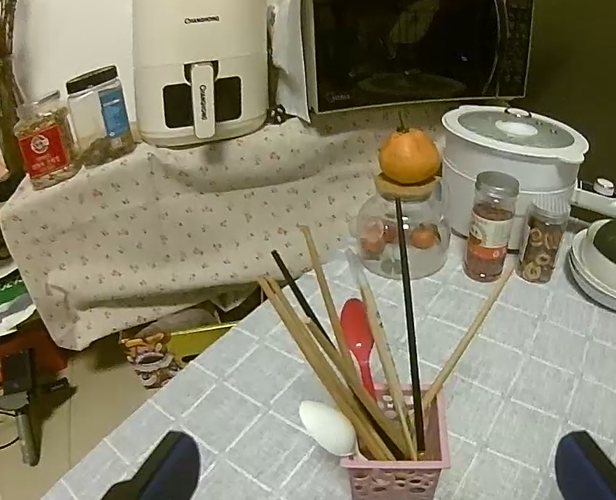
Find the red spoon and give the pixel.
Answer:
<358, 340>
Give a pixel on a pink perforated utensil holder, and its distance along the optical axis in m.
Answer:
<398, 473>, 0.27 m
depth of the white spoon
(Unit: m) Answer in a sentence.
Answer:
From the viewpoint of this photo, the white spoon is 0.26 m away.
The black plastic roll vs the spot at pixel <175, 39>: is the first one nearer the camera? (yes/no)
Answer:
There isn't a black plastic roll in this view.
